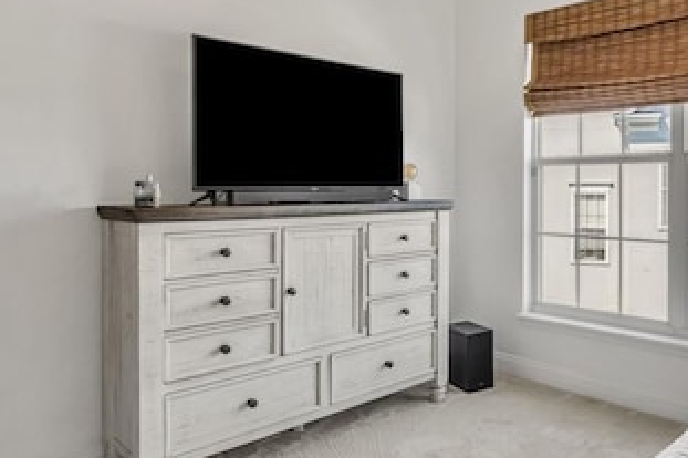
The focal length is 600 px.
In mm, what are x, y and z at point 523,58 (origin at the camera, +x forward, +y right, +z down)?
(3254, 1036, -979)

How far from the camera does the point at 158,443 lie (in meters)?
2.32

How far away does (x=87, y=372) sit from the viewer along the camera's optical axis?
263 cm

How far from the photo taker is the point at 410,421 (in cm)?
288

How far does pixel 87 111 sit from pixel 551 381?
8.32ft

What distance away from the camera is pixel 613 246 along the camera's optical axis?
9.79 feet

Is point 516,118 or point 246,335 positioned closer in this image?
point 246,335

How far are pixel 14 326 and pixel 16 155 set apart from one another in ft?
1.99

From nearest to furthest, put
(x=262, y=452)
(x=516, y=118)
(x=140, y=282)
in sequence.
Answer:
(x=140, y=282) → (x=262, y=452) → (x=516, y=118)

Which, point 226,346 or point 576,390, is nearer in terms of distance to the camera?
point 226,346

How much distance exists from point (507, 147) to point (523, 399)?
1.40 m

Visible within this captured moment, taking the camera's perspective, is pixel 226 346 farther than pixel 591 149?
No

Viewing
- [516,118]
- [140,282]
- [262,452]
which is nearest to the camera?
[140,282]

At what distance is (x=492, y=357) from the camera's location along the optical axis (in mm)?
3284

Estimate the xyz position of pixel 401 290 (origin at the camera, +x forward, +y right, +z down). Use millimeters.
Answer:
(2964, 307, 300)

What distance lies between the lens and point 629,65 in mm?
2724

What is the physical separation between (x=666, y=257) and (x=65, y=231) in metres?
2.61

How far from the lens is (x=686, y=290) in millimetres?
2631

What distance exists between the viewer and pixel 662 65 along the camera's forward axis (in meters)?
2.57

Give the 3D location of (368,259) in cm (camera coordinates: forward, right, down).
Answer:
(283, 14, 14)

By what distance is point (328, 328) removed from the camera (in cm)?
272

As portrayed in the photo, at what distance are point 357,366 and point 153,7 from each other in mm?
1767

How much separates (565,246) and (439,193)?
85 cm
